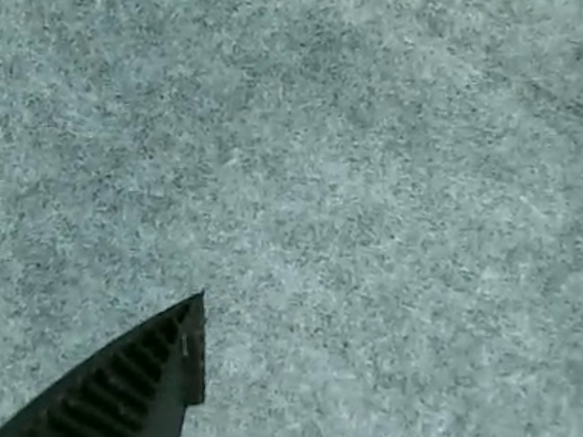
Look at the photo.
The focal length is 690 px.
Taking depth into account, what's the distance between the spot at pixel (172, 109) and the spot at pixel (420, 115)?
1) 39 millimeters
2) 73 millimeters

2

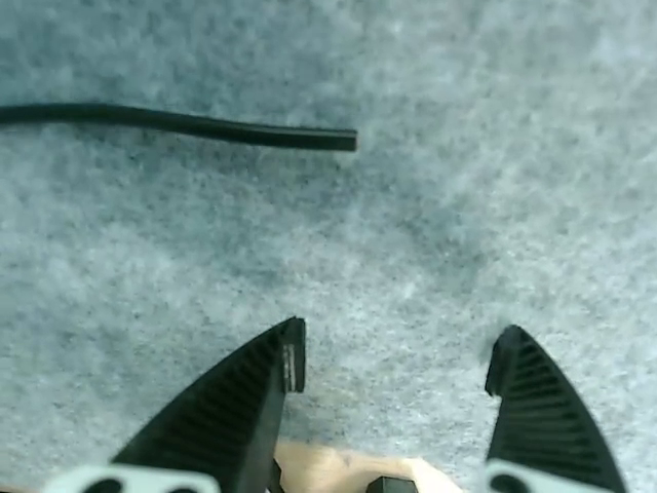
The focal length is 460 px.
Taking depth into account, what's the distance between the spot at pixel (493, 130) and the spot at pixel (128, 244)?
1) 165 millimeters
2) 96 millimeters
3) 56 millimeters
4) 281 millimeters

2

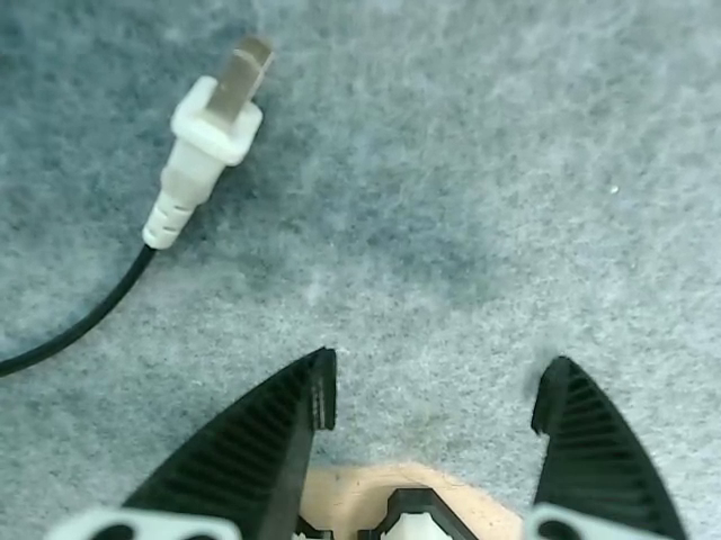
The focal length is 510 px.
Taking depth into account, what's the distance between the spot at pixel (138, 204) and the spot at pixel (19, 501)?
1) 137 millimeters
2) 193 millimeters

1

